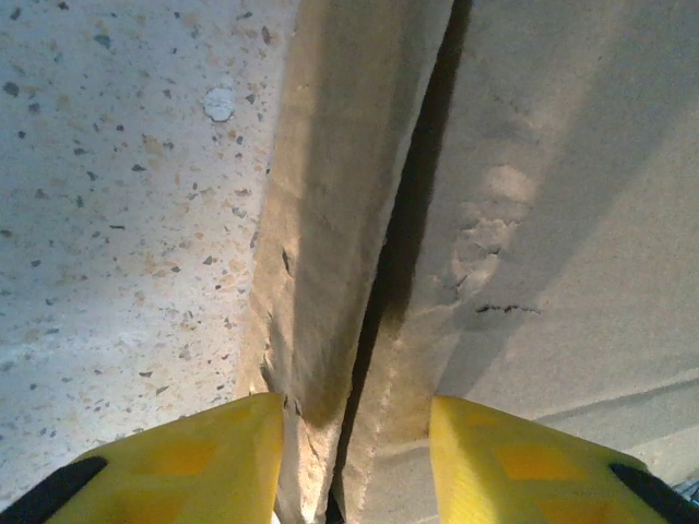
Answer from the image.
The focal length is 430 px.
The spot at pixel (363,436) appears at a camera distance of 103 millimetres.
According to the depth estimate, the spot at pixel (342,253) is 90 millimetres from the camera.
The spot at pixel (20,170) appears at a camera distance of 88 millimetres.
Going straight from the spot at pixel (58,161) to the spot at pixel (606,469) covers 117 millimetres.
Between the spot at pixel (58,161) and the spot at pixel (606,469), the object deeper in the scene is the spot at pixel (58,161).
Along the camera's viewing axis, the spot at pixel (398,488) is 118 millimetres out.
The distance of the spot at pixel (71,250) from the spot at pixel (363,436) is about 82 millimetres.
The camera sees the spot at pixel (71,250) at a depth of 99 millimetres.
